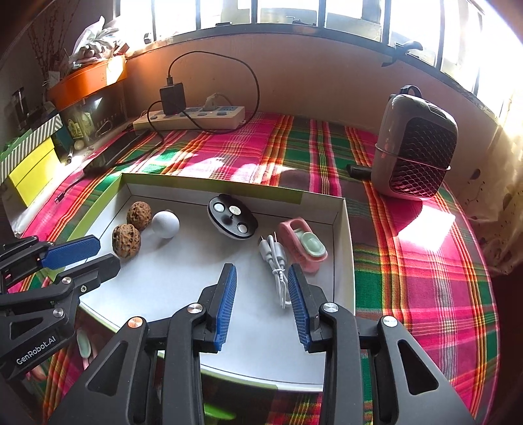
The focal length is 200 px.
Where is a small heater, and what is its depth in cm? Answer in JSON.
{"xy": [415, 150], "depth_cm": 16.4}
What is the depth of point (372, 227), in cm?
18.9
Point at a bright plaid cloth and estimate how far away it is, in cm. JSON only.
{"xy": [408, 261], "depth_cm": 15.9}
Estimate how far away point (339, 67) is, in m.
0.300
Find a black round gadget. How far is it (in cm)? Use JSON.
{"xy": [233, 220], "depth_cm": 16.6}
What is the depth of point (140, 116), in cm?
46.9
